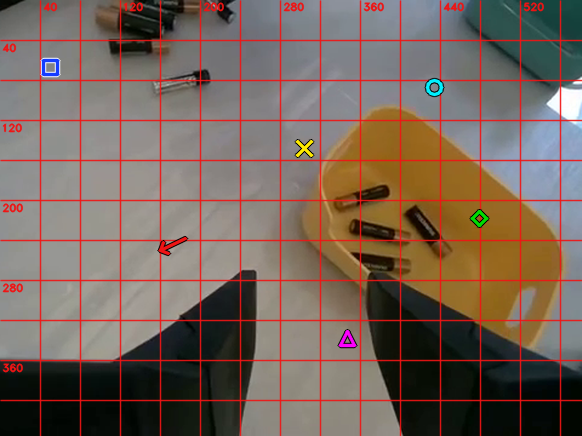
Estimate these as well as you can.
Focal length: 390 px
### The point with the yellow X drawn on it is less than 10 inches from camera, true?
No.

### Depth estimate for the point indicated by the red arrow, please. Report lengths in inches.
9.3

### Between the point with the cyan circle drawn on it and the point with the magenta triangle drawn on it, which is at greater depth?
point with the cyan circle drawn on it

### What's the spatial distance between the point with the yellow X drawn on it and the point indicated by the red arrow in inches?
5.3

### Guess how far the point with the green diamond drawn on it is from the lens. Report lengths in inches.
11.2

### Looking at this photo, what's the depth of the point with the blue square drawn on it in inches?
10.4

